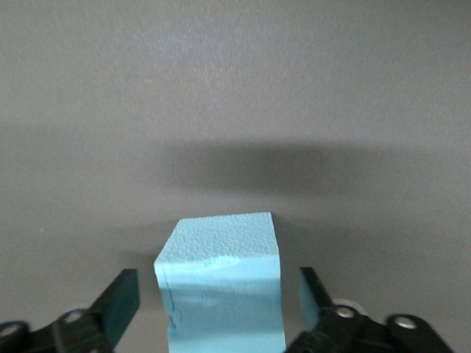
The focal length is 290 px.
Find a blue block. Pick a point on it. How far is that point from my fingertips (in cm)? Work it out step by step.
Where the fingertips would meet: pixel (219, 287), depth ≈ 16.4 cm
Blue block: pixel (216, 266), depth ≈ 12.8 cm
Ahead = object depth - fingertip depth = 12.8 - 16.4 = -3.6 cm
Right of the fingertips ≈ 0.1 cm
Down from the fingertips ≈ -2.3 cm
Total distance = √(ahead² + right² + down²) = √((-3.6)² + 0.1² + (-2.3)²) = 4.3 cm
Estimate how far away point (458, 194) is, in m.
0.177
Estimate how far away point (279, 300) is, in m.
0.131
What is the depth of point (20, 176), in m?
0.180
